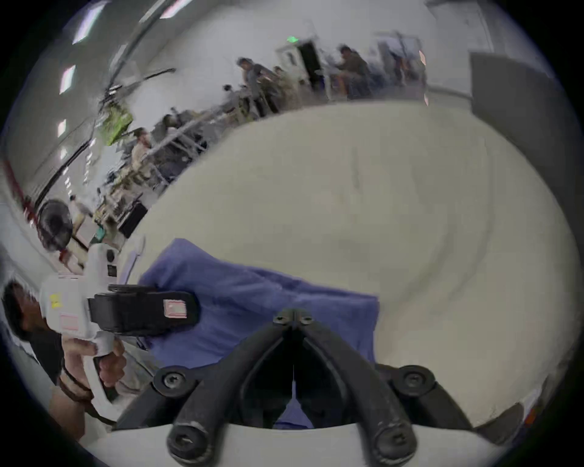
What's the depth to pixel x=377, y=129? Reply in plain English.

Around 541mm.

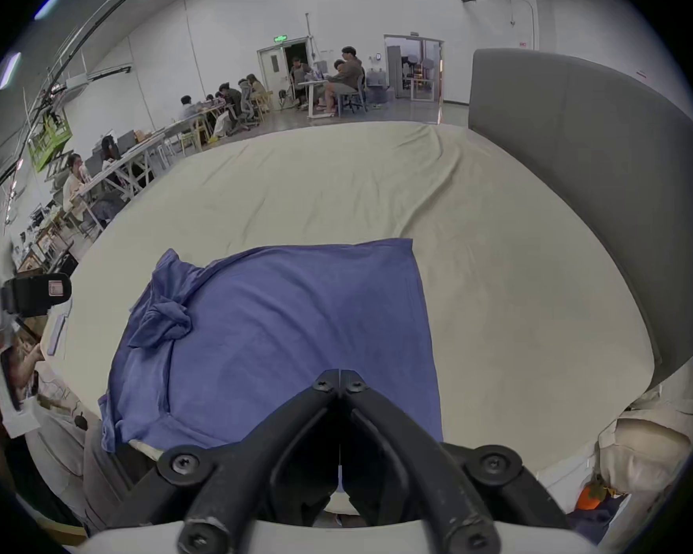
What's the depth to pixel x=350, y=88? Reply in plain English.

Around 2881mm.

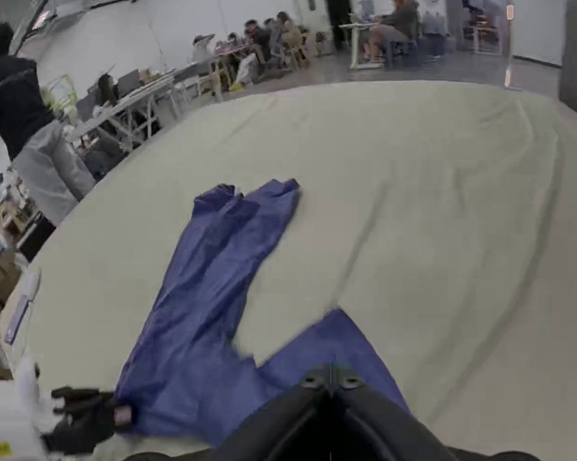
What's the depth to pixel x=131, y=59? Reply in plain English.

Around 6803mm.

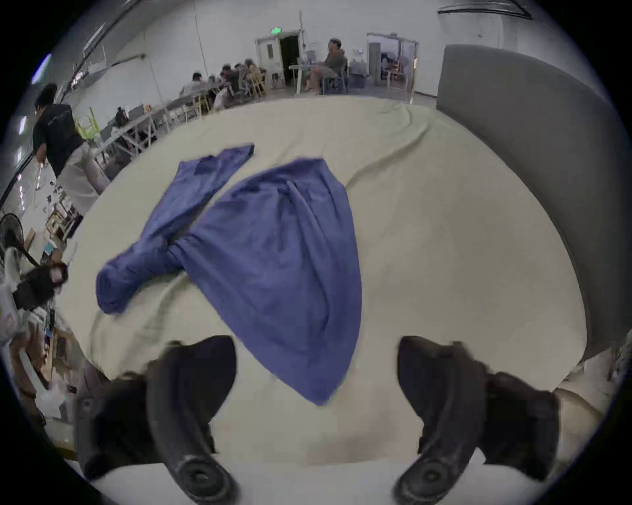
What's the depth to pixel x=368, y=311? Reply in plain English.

Around 184mm.

